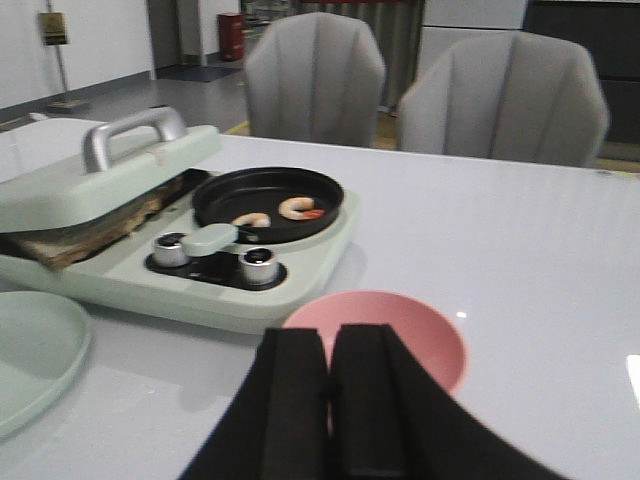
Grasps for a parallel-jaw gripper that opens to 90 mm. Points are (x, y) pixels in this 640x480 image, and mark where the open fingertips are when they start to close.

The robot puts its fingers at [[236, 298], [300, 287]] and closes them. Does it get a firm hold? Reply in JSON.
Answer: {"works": false, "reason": "misses"}

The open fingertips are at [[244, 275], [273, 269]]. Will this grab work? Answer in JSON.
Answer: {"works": false, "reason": "too_narrow"}

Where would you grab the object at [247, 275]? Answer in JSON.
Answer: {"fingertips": [[227, 273], [290, 269]]}

